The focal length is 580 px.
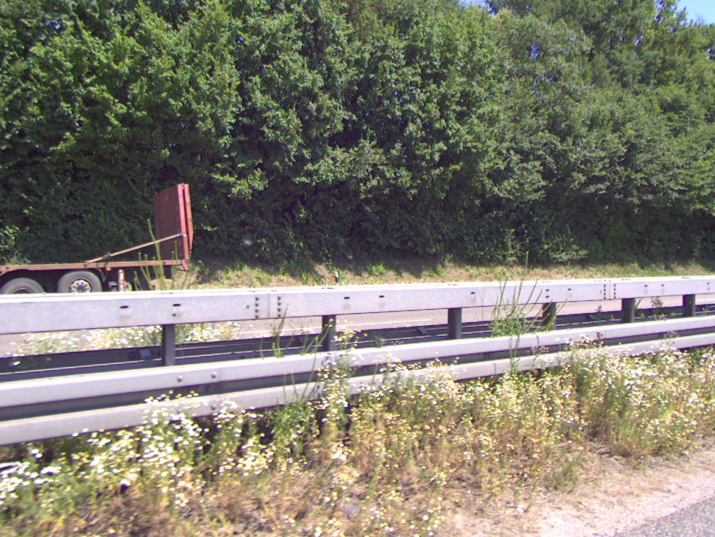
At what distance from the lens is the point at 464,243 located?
37.1 m

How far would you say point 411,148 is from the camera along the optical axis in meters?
30.4

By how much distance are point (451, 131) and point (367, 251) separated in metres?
7.76

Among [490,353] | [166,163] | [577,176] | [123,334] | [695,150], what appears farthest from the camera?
[695,150]

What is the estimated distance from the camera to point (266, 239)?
2888 cm

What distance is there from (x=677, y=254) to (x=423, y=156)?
3165cm

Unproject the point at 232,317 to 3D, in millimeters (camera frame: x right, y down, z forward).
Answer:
(-846, 317, 3889)

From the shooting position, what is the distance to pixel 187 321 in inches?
144

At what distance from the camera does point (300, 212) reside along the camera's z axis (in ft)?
97.3

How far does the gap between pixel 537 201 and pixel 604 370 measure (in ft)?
119

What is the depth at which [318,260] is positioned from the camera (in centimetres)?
3061

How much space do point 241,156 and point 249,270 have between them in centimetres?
525

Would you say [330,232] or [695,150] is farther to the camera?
[695,150]

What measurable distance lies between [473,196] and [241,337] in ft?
106

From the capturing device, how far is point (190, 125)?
1048 inches

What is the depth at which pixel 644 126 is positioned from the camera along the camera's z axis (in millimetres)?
44262

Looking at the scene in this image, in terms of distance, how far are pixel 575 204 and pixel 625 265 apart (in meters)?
5.94

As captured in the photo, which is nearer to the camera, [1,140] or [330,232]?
[1,140]

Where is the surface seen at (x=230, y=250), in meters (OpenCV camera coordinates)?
(-3.66, -0.50, 16.49)

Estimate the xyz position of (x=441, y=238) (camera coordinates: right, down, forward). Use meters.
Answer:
(5.04, -1.76, 36.43)

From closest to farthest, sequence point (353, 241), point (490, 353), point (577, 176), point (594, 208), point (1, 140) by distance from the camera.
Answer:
point (490, 353), point (1, 140), point (353, 241), point (577, 176), point (594, 208)

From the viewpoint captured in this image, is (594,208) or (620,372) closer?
(620,372)

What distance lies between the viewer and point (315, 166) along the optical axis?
27674 millimetres
